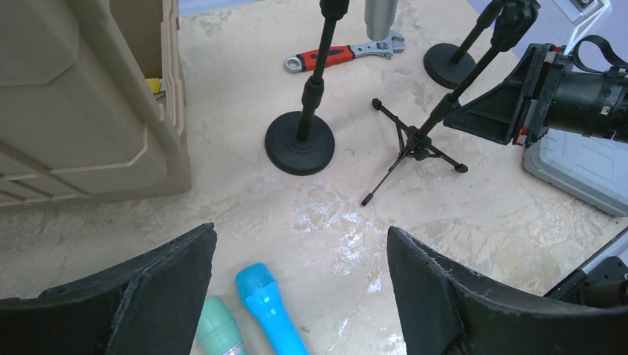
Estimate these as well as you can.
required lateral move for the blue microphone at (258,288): left
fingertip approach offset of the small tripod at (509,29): 20.0 centimetres
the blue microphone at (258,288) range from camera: 36.5 centimetres
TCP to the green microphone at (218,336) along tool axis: 2.2 centimetres
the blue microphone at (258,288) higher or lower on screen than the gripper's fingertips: lower
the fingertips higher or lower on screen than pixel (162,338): higher
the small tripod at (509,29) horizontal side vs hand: right
